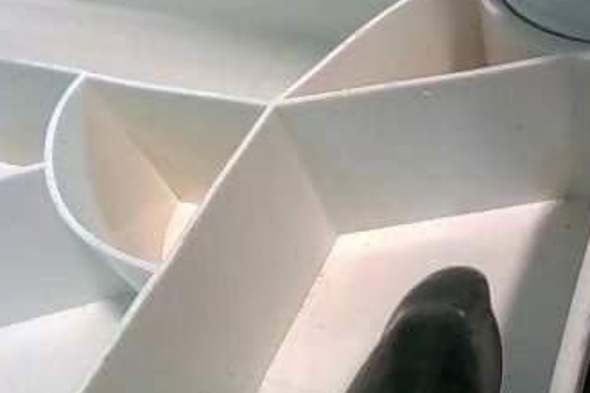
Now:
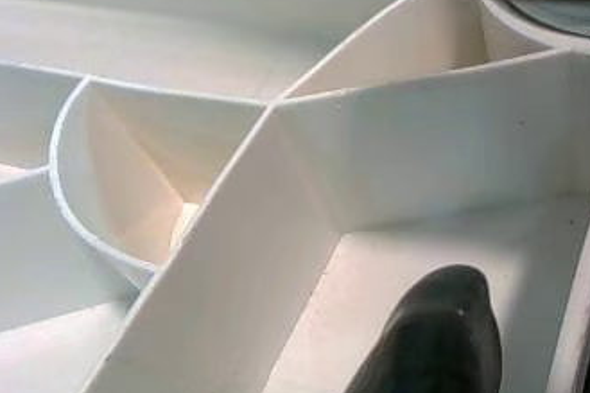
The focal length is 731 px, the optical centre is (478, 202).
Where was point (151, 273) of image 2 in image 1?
[149, 272]
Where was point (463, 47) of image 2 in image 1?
[463, 50]
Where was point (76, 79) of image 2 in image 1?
[72, 76]
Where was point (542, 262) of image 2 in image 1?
[538, 265]
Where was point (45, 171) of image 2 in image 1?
[40, 168]
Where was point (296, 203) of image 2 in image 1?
[292, 204]
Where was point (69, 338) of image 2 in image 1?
[56, 338]
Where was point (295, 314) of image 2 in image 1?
[288, 316]
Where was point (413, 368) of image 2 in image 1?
on the gripper
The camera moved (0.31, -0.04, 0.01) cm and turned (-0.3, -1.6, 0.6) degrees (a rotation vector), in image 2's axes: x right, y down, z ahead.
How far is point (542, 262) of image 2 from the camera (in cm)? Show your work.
Match in image 1: (538, 265)
Lens distortion: small
Corrected for the turn = (538, 265) rotated by (0.3, 1.6, -0.6) degrees = (559, 261)
Disparity in x = 559 - 542 = 17 px
Pixels from centre = 559 - 478 = 81 px
Depth = (focal length · move right - pixels from centre · move ahead) / disparity = (731 · 0.31 - 81 · 0.01) / 17 = (226.61 - 0.81) / 17 = 225.8 / 17 = 13.3 cm
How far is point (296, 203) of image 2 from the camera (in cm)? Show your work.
Match in image 1: (292, 204)
Lens distortion: small
Corrected for the turn = (292, 204) rotated by (0.3, 1.6, -0.6) degrees = (314, 202)
Disparity in x = 314 - 296 = 18 px
Pixels from centre = 314 - 478 = -164 px
Depth = (focal length · move right - pixels from centre · move ahead) / disparity = (731 · 0.31 - (-164) · 0.01) / 18 = (226.61 - (-1.64)) / 18 = 228.25 / 18 = 12.7 cm
